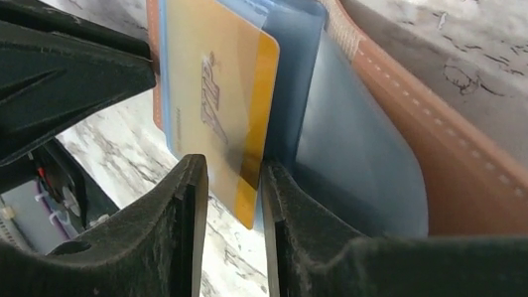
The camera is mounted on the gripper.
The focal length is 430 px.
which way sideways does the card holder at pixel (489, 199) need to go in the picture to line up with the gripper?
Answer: Left.
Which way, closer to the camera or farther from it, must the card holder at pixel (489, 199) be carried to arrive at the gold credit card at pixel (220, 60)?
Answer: Farther.
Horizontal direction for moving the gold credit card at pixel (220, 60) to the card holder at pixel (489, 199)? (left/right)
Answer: Right.
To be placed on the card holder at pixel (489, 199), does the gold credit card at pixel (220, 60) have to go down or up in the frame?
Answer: Down.
